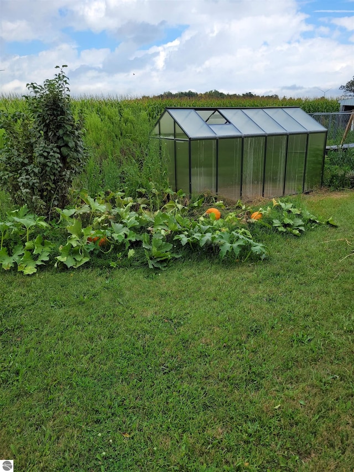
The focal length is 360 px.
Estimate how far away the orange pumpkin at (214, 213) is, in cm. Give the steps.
Opposite edges: (206, 210), (220, 218)
Physical span ≈ 26.0 cm
Span in the image = √((220 − 206)² + (218 − 210)²) = 16 px
Distance = focal length × physical span / span in the image = 360 × 26.0 / 16 = 585.0 cm
